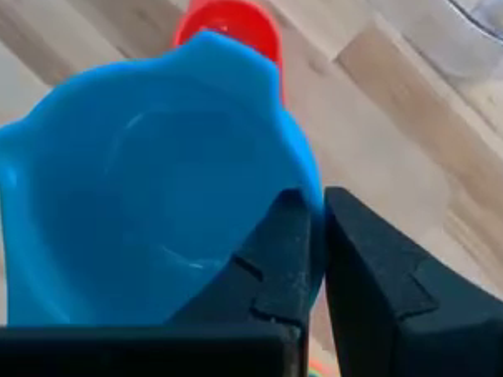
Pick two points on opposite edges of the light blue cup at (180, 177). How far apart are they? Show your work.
Actual size ≈ 6.6 cm
Edges: (4, 229), (305, 142)
Apparent size = sqrt((305 - 4)^2 + (229 - 142)^2) = 313 px
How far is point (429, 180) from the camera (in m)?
0.35
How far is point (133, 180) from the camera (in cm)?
12.7
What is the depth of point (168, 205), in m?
0.13
